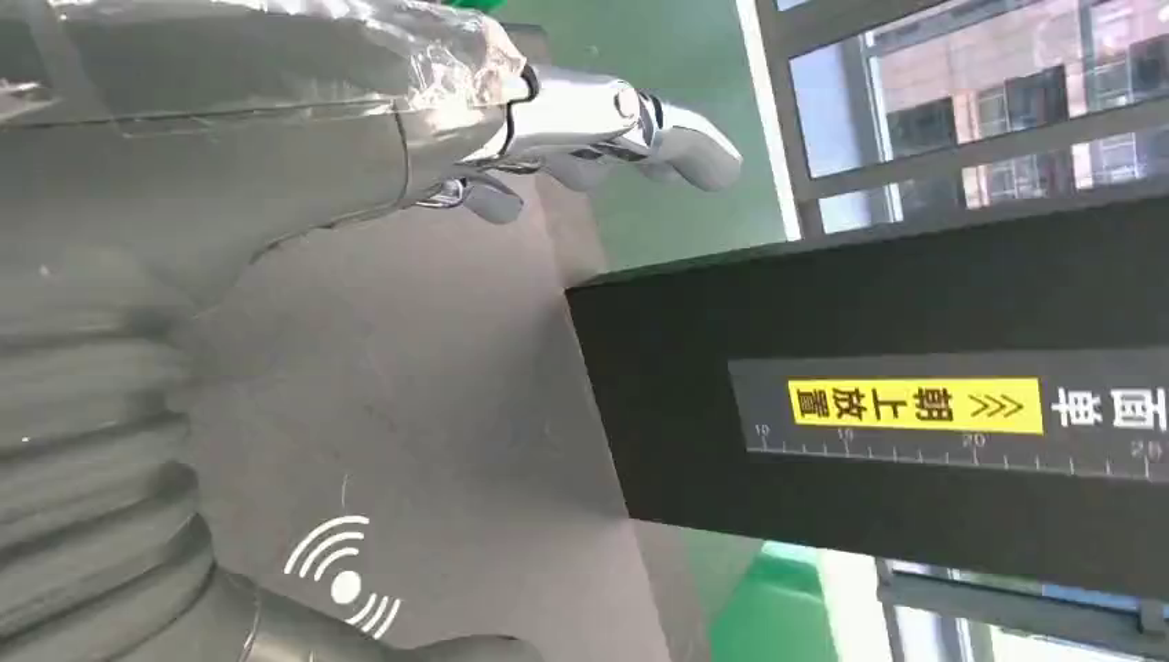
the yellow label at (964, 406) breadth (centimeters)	2
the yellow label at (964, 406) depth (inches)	8
